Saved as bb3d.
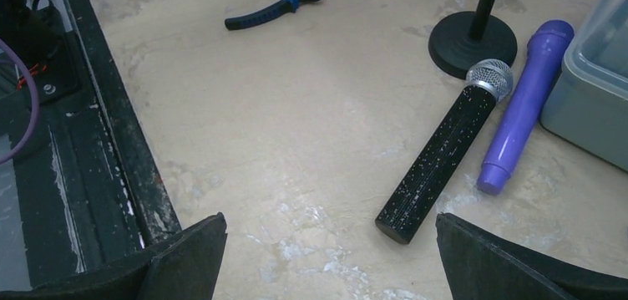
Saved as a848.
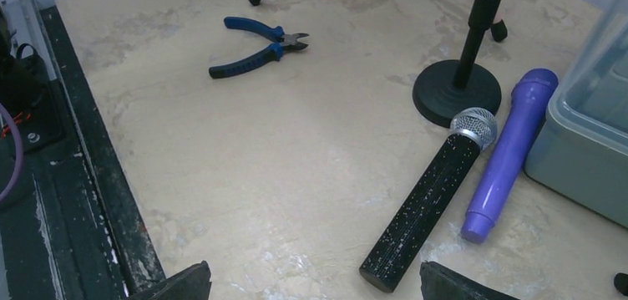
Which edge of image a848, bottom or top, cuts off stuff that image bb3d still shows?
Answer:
bottom
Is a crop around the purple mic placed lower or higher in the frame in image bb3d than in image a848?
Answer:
higher
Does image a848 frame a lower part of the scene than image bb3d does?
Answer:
no
